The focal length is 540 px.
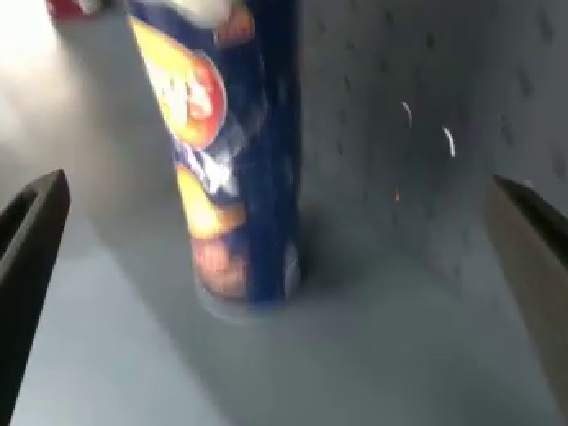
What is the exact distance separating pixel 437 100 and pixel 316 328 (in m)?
0.144

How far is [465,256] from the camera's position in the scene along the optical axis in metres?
0.304

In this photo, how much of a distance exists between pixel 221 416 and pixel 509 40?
22.6cm

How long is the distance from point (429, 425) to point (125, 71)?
0.386 m

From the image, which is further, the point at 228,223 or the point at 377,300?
the point at 377,300

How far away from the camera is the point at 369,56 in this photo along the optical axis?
0.929ft

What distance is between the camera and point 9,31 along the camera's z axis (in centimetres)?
55.1

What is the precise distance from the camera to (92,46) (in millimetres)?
516

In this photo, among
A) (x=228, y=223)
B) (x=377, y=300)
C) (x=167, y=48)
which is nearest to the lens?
(x=167, y=48)

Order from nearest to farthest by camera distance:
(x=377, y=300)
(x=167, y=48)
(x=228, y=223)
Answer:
(x=167, y=48) → (x=228, y=223) → (x=377, y=300)

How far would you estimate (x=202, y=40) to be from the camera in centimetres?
17.6

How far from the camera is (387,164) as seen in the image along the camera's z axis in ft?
1.038

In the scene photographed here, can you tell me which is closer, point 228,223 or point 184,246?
point 228,223

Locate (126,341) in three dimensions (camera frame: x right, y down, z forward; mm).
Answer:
(-94, 77, 314)

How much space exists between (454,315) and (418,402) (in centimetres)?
5.7

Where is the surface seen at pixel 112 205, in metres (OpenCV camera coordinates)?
(-0.126, -0.005, 0.383)

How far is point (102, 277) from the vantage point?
34.2 cm

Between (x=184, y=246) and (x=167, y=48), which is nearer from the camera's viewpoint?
(x=167, y=48)

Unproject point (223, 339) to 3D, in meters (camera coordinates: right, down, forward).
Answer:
(-0.036, 0.075, 0.314)

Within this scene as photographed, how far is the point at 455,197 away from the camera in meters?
0.287

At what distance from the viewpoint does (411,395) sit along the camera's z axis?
0.291 metres

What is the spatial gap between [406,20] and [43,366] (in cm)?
27.1

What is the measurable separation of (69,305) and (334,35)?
22.9 cm
